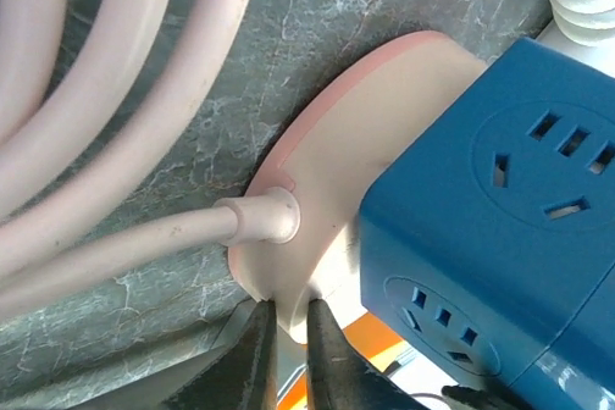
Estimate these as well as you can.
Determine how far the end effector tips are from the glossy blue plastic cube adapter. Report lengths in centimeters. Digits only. 7.6
